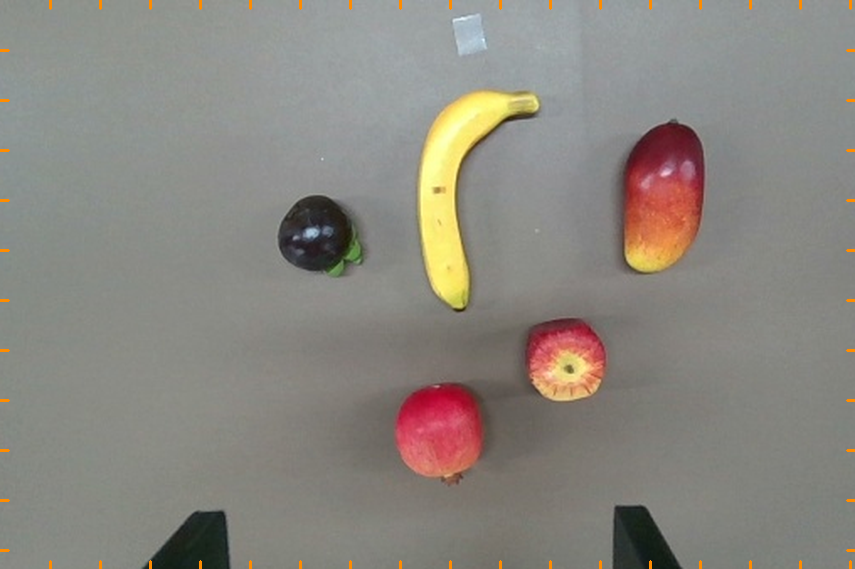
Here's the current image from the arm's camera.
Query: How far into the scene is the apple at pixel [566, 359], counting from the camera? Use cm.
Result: about 52.2 cm
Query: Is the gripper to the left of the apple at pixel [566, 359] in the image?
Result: yep
